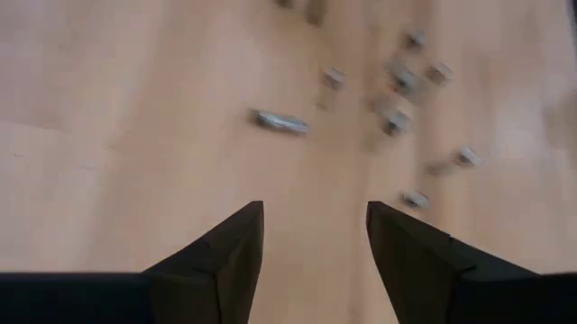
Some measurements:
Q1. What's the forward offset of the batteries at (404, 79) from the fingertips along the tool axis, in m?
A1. Around 0.179 m to go.

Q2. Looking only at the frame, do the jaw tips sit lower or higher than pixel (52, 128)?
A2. The jaw tips are lower in the frame.

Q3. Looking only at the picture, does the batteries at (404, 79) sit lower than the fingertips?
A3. No.

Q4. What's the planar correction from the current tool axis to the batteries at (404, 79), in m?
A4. Shift 0.092 m right and 0.038 m up.

